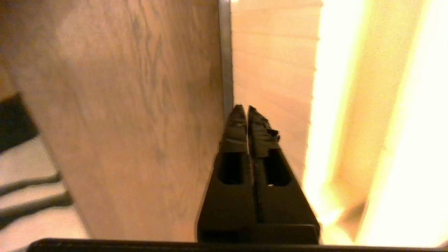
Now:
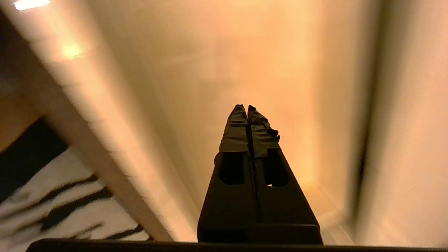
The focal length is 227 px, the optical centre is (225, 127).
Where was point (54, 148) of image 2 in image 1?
[19, 135]
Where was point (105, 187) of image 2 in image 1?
[67, 192]
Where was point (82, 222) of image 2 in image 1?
[23, 236]
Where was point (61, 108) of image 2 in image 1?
[43, 90]
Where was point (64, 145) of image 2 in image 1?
[33, 133]
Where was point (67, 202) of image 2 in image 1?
[12, 207]
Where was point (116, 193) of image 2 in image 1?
[77, 201]
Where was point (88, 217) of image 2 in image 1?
[32, 230]
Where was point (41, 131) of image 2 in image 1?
[9, 112]
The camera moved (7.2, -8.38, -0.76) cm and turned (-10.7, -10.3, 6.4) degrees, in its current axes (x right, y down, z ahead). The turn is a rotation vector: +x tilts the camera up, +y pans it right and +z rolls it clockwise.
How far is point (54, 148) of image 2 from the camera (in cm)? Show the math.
Same point in image 1: (19, 135)
Lens distortion: small
Corrected for the turn = (19, 135) rotated by (10.7, 10.3, -6.4) degrees = (83, 112)
Shift in y = 112 - 148 = -36 px
Pixels from centre = 112 - 127 = -15 px
Depth = (focal length × move down - pixels from centre × move ahead) / shift = (227 × (-8.38) - (-15) × (-0.76)) / (-36) = (-1902.26 - 11.4) / (-36) = -1913.66 / (-36) = 53.2 cm
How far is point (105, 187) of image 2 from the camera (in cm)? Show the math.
Same point in image 1: (67, 192)
Lens distortion: small
Corrected for the turn = (67, 192) rotated by (10.7, 10.3, -6.4) degrees = (131, 157)
Shift in y = 157 - 187 = -30 px
Pixels from centre = 157 - 127 = 30 px
Depth = (focal length × move down - pixels from centre × move ahead) / shift = (227 × (-8.38) - 30 × (-0.76)) / (-30) = (-1902.26 - (-22.8)) / (-30) = -1879.46 / (-30) = 62.6 cm
